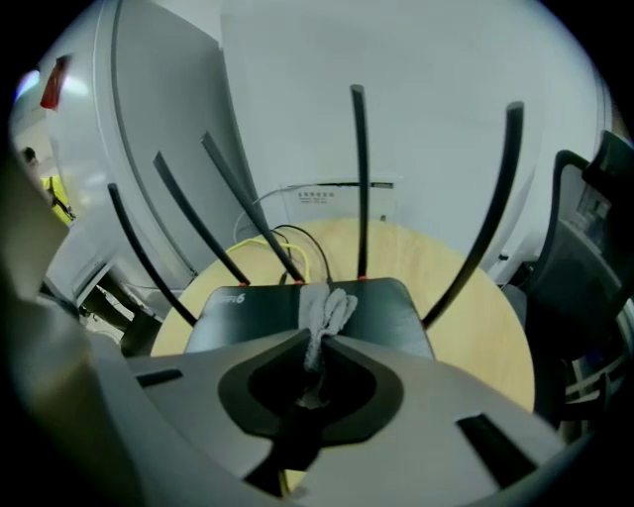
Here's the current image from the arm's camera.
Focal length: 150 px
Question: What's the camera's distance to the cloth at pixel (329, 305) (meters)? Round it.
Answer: 0.12 meters

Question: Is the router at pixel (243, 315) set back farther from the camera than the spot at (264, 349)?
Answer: Yes

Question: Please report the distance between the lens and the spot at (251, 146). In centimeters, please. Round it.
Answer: 36 centimeters

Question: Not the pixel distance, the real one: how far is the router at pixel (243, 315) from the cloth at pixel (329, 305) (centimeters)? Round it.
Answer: 10 centimeters

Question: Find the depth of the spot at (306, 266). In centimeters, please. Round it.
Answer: 25 centimeters

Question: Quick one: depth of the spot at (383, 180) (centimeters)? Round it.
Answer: 35 centimeters

